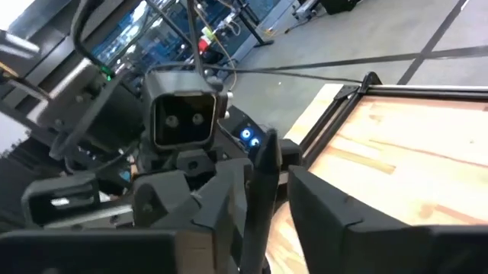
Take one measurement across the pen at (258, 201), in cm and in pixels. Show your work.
Physical size: about 1.0 cm
Edges: (248, 199), (273, 204)
Apparent size = sqrt((273 - 248)^2 + (204 - 199)^2) = 25 px
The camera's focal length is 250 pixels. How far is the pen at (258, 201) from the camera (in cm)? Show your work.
Distance = focal length * physical size / apparent size = 250 * 1.0 / 25 = 10.0 cm
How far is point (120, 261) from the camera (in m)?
0.034
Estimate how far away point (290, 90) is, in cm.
286.2
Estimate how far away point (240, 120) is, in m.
2.002
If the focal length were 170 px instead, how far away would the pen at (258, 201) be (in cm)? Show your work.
Distance = focal length * physical size / apparent size = 170 * 1.0 / 25 = 6.8 cm
